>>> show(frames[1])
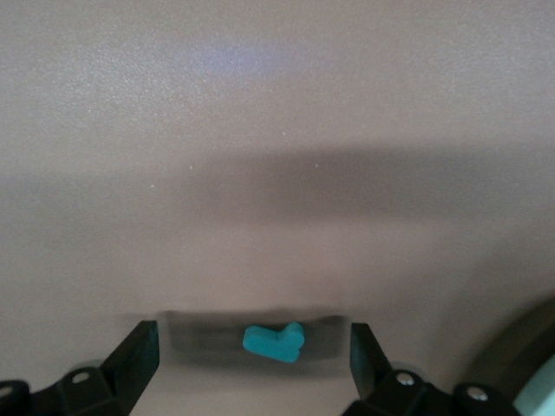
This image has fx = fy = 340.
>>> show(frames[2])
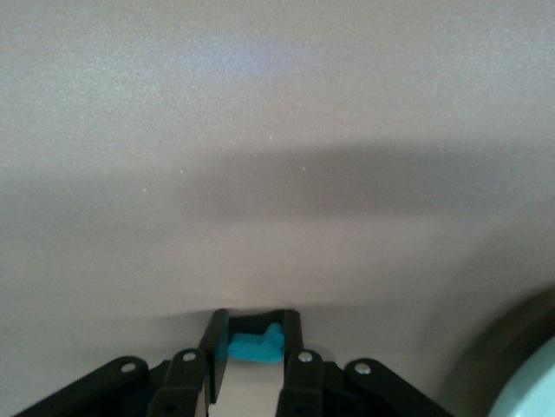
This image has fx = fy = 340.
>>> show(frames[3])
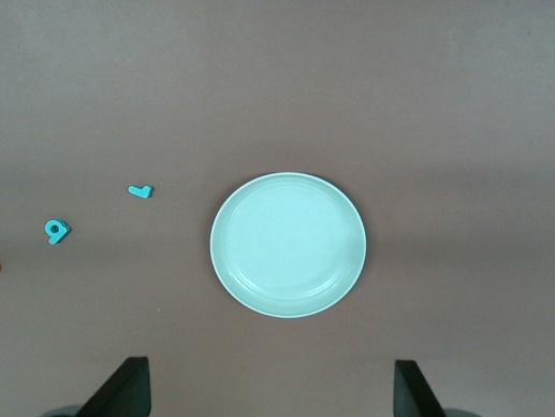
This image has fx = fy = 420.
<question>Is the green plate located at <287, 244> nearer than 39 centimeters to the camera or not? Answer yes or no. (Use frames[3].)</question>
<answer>no</answer>
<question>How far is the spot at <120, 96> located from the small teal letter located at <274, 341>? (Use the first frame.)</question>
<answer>My estimate is 12.1 centimeters.</answer>
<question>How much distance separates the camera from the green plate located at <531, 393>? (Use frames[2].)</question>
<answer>Estimated at 13.3 centimeters.</answer>
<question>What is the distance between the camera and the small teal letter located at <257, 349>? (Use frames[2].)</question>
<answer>14.7 centimeters or so.</answer>
